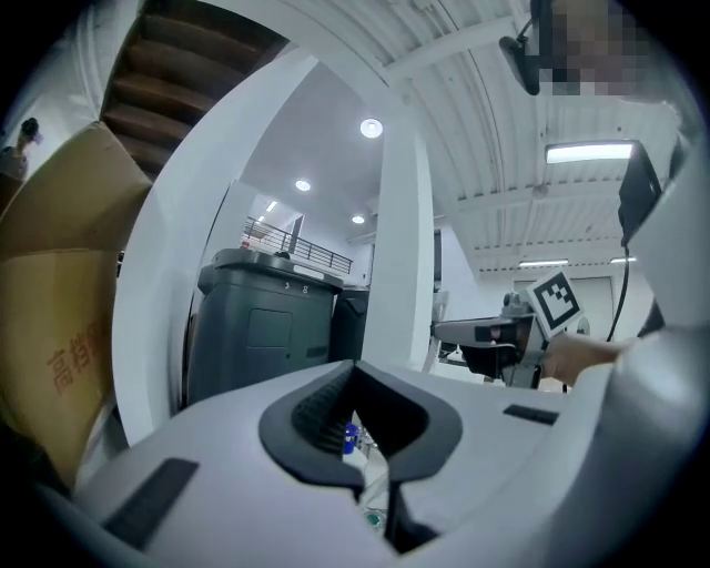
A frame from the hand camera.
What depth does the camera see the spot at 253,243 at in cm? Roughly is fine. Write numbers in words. Five hundred thirteen centimetres.
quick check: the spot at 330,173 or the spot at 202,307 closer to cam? The spot at 202,307.
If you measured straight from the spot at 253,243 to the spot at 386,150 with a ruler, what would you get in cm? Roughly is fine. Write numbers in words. Five hundred fifty-five centimetres.
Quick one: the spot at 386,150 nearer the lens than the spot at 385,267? No.
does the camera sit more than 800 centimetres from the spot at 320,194 No.
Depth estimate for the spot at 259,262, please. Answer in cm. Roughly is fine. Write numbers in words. Forty-seven centimetres.
